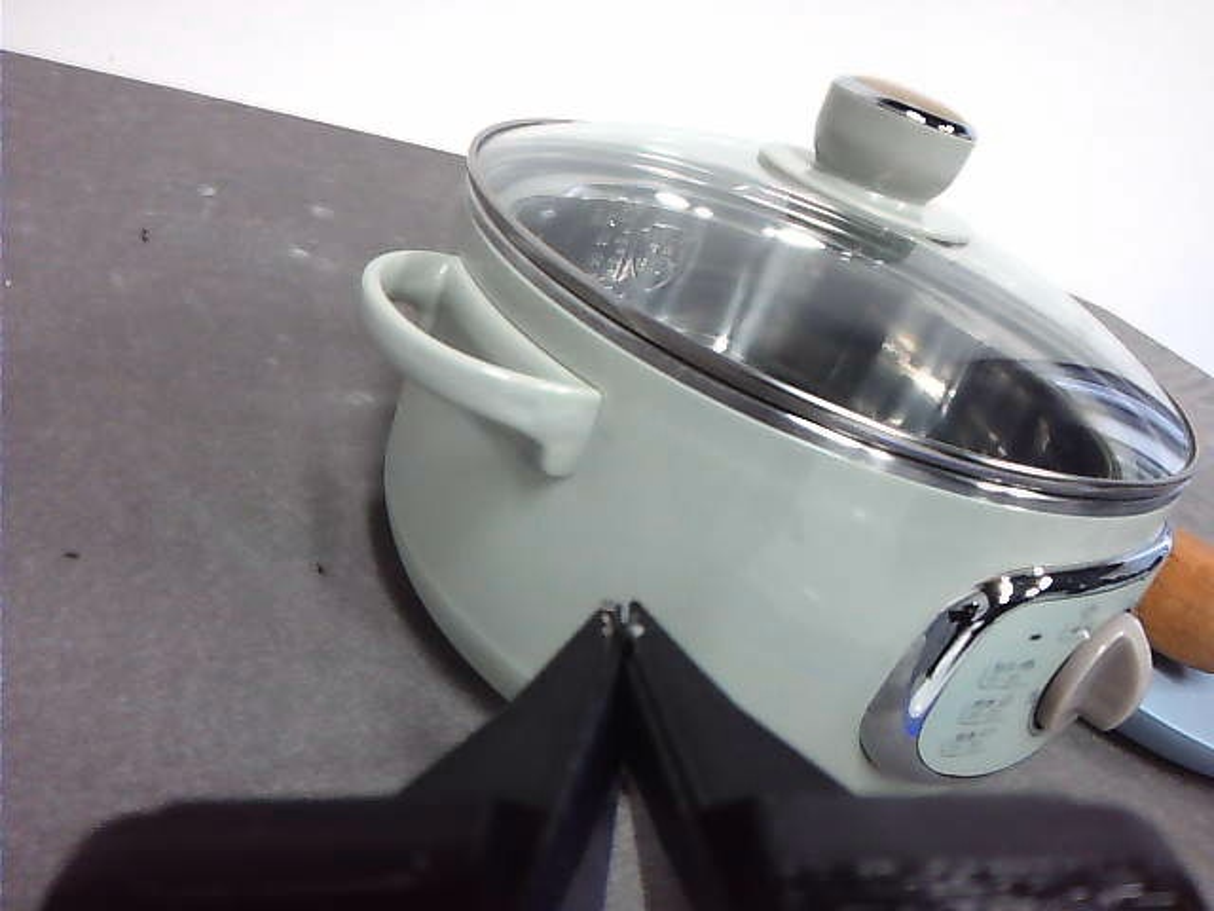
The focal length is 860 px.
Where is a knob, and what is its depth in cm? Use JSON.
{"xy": [1097, 687], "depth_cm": 23.0}
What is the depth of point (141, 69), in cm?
64.2
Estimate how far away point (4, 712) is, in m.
0.214
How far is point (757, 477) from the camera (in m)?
0.192
